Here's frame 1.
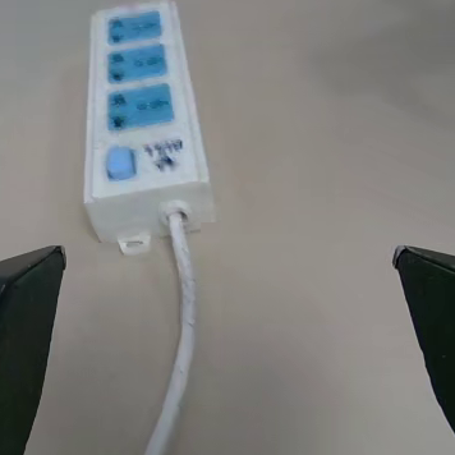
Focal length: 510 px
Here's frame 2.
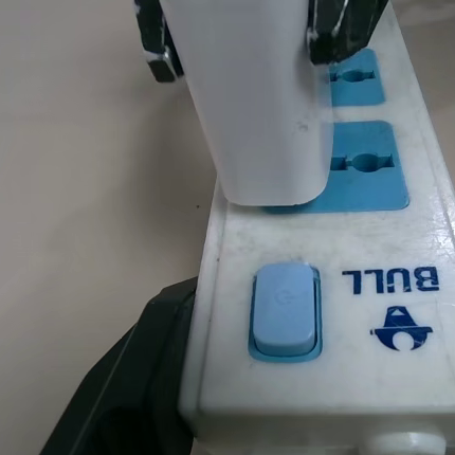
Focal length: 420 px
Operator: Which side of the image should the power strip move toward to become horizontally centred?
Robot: left
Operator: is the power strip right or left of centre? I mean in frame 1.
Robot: left
